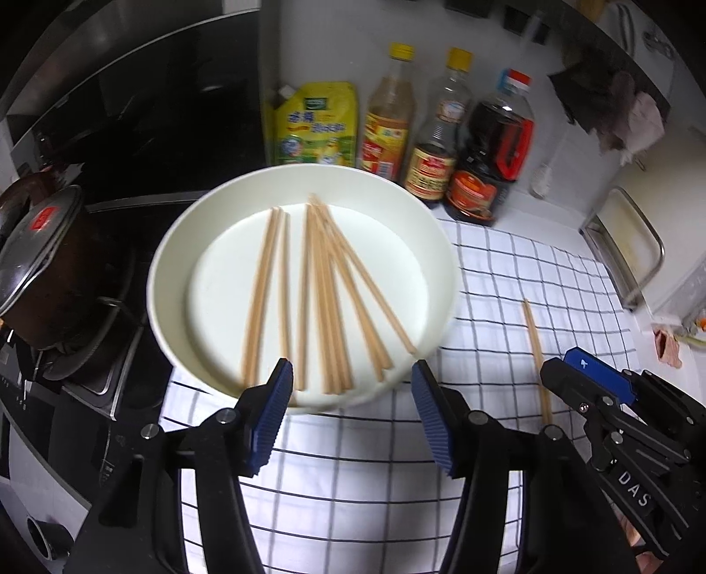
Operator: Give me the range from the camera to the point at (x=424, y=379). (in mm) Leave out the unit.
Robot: 100
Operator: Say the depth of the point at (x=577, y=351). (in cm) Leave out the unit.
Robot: 12.6
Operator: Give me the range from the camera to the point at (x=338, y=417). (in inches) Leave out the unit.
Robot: 8.8
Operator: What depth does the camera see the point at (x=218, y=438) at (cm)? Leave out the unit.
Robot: 6.2
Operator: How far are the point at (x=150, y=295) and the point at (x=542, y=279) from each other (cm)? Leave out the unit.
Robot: 48.6
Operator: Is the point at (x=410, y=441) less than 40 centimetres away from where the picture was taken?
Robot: yes
